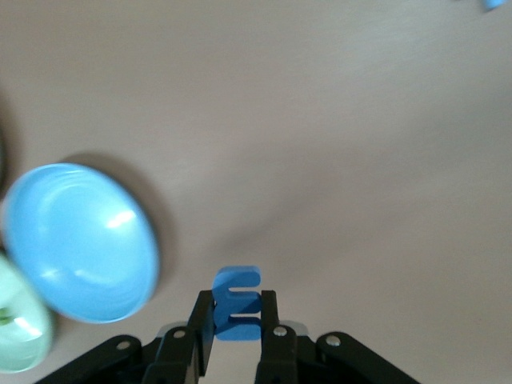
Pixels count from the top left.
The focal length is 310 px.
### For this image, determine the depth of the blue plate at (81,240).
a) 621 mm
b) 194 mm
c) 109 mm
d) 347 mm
d)

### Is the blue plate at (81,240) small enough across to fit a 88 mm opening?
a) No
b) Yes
a)

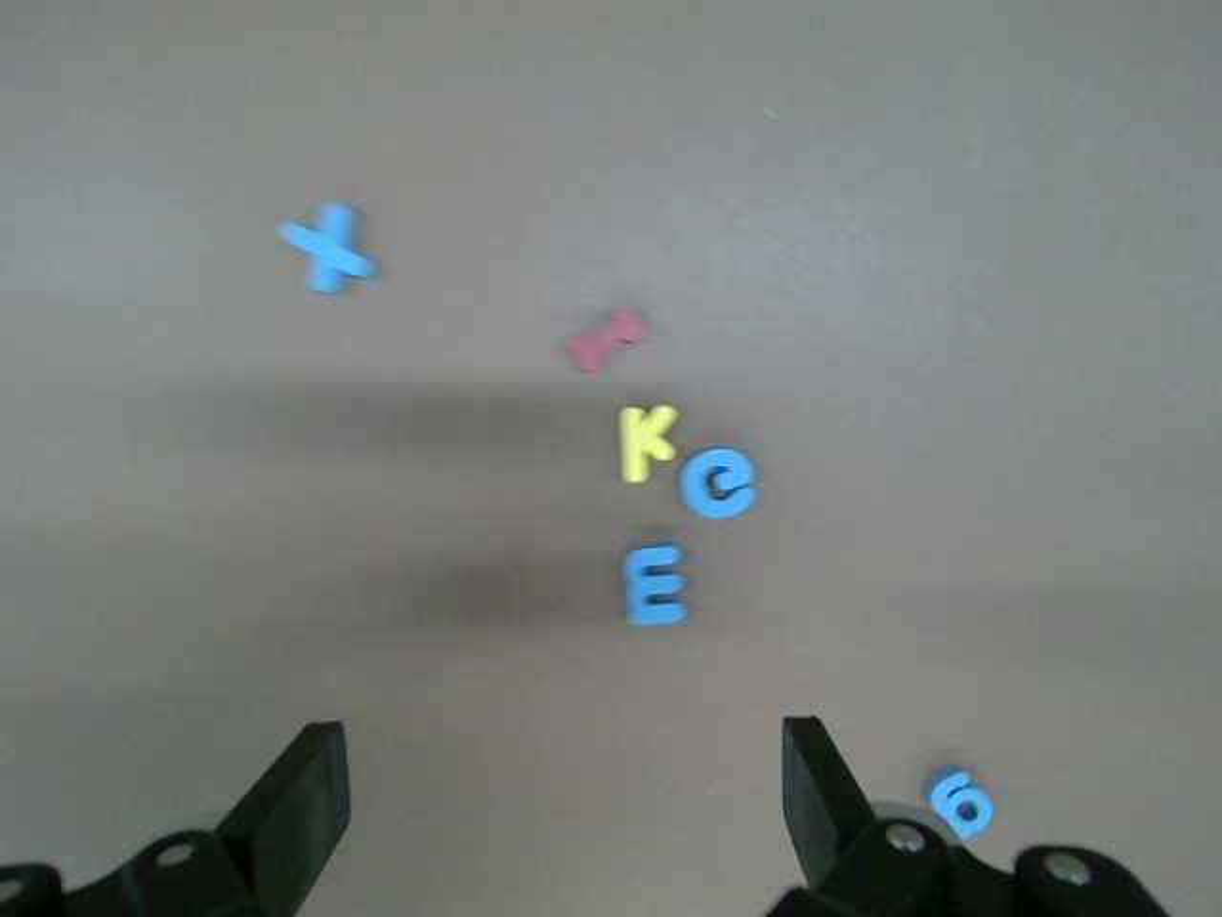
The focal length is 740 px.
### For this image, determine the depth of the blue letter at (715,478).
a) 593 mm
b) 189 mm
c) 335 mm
c)

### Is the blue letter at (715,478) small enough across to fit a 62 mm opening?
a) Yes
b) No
a)

